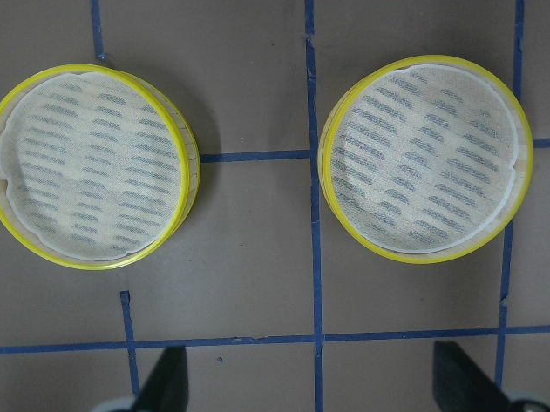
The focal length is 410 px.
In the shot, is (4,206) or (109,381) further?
(109,381)

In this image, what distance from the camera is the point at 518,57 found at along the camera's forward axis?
461 millimetres

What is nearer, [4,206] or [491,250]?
[4,206]

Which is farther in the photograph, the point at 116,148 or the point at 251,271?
the point at 251,271

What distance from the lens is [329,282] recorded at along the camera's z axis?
1.676 ft

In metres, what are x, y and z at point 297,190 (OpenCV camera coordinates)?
(0.027, -0.019, 0.492)

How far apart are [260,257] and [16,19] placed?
1.294 feet

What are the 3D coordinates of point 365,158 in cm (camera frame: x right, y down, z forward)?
(10.3, -5.3, 46.0)

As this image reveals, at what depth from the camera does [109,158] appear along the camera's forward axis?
0.461 m

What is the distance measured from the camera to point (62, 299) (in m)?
0.519

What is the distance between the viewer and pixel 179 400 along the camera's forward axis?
13.6cm

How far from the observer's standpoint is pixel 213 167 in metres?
0.487

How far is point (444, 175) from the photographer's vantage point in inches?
18.20

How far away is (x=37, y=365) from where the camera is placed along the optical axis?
537 millimetres

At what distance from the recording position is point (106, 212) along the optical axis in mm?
471

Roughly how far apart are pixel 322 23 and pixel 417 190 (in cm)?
21.8

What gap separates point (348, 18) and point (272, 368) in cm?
44.1

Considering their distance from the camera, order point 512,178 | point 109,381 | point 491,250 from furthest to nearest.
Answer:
point 109,381 → point 491,250 → point 512,178

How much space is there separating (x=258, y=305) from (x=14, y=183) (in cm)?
31.9

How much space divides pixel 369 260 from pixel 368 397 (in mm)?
190

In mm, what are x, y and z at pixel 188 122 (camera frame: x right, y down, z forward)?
(-102, -99, 478)

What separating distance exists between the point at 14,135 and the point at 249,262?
30.3 cm

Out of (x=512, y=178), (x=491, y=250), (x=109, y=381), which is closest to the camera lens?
(x=512, y=178)
